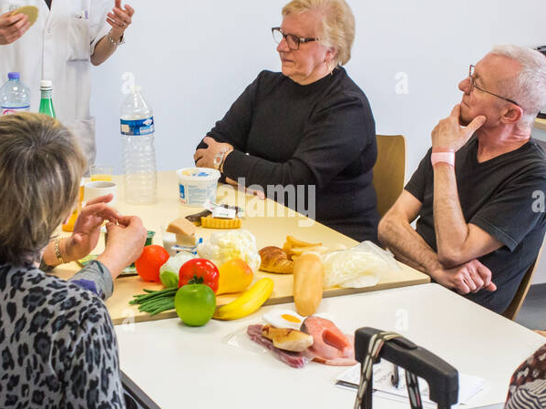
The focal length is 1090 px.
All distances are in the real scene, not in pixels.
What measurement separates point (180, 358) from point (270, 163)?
52.5 inches

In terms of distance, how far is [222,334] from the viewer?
2206mm

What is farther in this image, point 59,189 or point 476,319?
point 476,319

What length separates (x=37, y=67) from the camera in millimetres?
3702

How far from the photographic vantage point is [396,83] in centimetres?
447

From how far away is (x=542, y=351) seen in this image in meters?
1.47

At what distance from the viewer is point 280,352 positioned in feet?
6.87

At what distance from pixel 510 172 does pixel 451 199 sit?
172 millimetres

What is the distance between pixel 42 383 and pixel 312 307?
0.86 meters

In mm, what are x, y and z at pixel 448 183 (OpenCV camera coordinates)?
(442, -52, 2772)

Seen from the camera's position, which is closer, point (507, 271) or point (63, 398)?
point (63, 398)

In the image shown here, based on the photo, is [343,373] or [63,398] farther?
[343,373]

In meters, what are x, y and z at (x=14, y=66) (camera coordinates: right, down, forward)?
(-0.86, -0.46, 3.66)

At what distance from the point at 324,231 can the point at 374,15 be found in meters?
1.70

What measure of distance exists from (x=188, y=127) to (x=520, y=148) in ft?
5.33

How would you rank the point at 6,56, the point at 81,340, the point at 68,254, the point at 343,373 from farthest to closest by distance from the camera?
the point at 6,56
the point at 68,254
the point at 343,373
the point at 81,340

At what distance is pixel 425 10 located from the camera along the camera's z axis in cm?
445

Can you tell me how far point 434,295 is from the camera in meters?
2.51

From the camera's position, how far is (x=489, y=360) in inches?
82.9

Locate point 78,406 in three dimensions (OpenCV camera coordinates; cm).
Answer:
(-28, 29, 155)

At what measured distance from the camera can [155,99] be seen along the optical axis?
159 inches

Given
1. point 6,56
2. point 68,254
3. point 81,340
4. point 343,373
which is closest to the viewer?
point 81,340

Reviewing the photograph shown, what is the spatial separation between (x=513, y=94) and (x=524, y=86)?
33 millimetres
